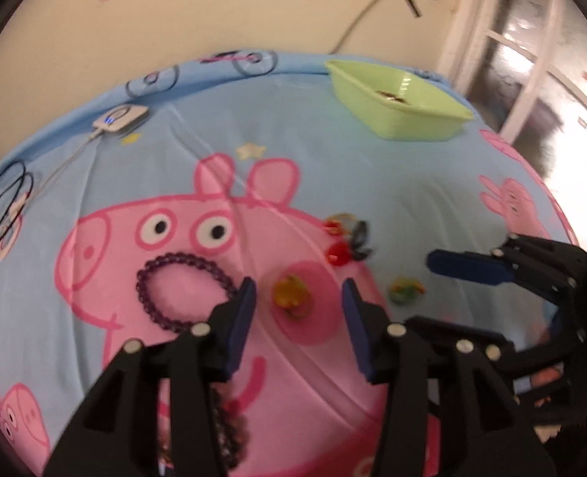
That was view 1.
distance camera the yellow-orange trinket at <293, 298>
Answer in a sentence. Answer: The distance between the camera and the yellow-orange trinket at <293, 298> comes out to 0.126 m.
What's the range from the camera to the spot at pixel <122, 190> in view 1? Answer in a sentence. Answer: Relative to the camera, the spot at pixel <122, 190> in view 1 sits at a depth of 0.165 m.
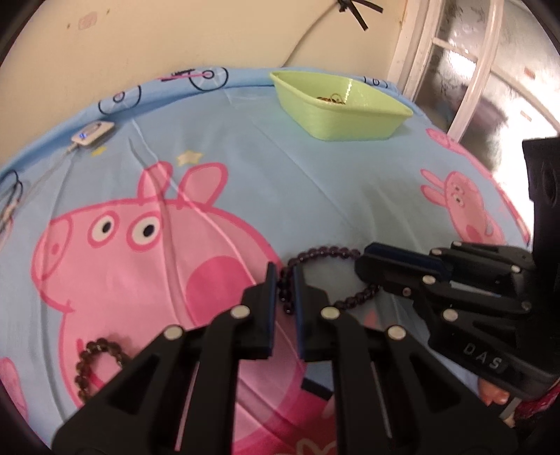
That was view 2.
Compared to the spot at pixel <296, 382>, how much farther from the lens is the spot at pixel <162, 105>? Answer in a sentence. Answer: The additional distance from the camera to the spot at pixel <162, 105>, beyond the spot at pixel <296, 382>, is 0.183 m.
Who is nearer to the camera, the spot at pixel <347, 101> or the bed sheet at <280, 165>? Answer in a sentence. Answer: Depth-wise, of the spot at pixel <347, 101> and the bed sheet at <280, 165>, the nearer is the bed sheet at <280, 165>.
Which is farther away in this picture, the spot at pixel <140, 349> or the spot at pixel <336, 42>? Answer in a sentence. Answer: From the camera's viewpoint, the farther of the spot at pixel <140, 349> and the spot at pixel <336, 42> is the spot at pixel <336, 42>.
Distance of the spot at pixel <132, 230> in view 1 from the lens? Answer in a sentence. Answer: The distance from the camera to the spot at pixel <132, 230> in view 1 is 0.145 m.
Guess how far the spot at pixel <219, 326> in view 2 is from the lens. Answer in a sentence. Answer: The spot at pixel <219, 326> in view 2 appears at a camera distance of 0.070 m.
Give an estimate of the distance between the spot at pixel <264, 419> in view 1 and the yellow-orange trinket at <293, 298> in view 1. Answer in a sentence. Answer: The estimated distance from the yellow-orange trinket at <293, 298> in view 1 to the spot at pixel <264, 419> in view 1 is 0.068 m.
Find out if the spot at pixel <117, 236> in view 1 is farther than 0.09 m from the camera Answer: Yep
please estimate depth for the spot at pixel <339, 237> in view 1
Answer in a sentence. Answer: The distance from the camera to the spot at pixel <339, 237> in view 1 is 0.157 m.
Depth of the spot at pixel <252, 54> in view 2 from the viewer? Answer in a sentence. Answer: By my estimate, the spot at pixel <252, 54> in view 2 is 0.322 m from the camera.
